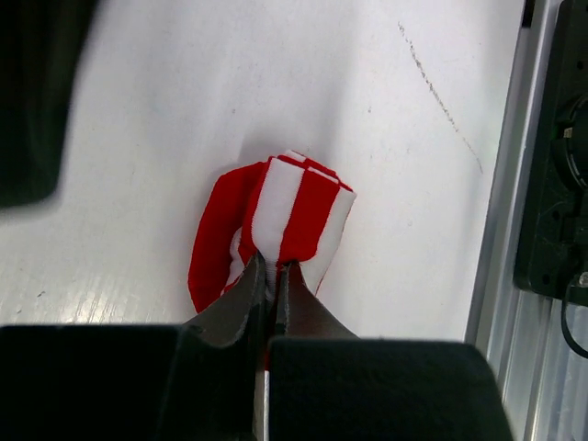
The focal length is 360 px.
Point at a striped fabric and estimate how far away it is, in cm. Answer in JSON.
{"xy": [282, 207], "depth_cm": 13.5}
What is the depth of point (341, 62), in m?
0.190
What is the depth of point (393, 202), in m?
0.198
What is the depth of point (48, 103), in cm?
14.8
